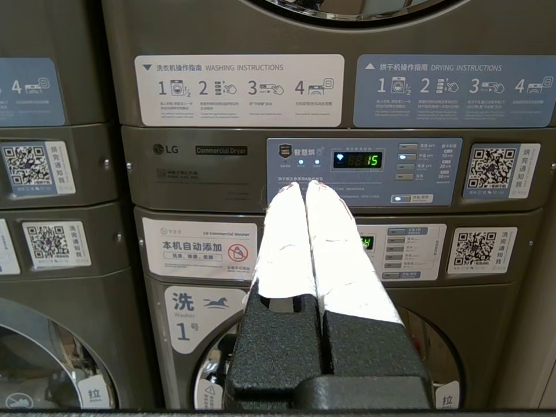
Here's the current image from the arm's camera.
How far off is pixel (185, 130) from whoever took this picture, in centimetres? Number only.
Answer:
54.3
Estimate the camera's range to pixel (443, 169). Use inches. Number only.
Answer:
21.8
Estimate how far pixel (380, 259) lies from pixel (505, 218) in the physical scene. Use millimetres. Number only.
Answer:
207
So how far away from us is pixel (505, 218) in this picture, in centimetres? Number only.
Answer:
59.9
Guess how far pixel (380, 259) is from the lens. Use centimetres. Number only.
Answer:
61.0
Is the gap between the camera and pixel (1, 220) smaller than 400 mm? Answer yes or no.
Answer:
no
